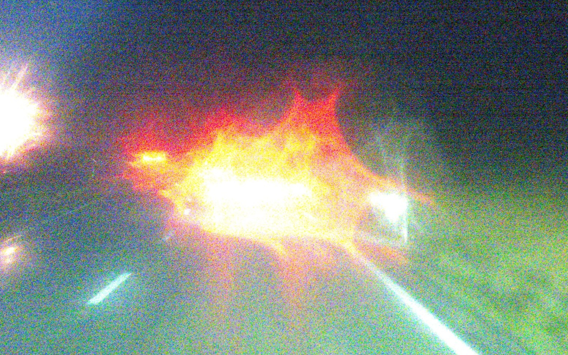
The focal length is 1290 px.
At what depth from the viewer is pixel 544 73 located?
3183 centimetres

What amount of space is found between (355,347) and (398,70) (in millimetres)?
44227

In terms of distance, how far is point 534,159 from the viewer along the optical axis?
3261 cm

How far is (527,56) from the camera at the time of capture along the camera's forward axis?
31168 mm

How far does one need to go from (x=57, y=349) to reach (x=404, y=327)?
349 cm

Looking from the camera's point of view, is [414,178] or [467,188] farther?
[467,188]

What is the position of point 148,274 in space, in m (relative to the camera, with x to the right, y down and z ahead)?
(-1.85, 1.32, 17.76)

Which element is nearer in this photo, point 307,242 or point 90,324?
point 90,324

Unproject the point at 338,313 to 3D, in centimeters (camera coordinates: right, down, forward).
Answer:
(58, 143, 1372)

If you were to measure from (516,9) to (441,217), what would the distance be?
7.91 m

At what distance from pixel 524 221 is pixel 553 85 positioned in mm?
10281

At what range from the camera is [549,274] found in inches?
615

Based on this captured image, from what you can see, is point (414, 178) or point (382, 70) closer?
point (414, 178)

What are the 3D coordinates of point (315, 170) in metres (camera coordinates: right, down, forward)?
(0.65, -0.14, 26.78)

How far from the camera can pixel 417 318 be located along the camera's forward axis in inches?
533

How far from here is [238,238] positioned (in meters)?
26.8

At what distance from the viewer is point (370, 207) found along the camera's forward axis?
25380 mm

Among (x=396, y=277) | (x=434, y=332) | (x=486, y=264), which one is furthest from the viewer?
(x=396, y=277)

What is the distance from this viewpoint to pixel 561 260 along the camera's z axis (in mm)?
15558

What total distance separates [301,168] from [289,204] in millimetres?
778

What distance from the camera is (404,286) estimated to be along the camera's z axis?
644 inches

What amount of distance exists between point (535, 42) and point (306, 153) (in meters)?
7.57

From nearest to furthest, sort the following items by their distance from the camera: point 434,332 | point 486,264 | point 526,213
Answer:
point 434,332 < point 486,264 < point 526,213
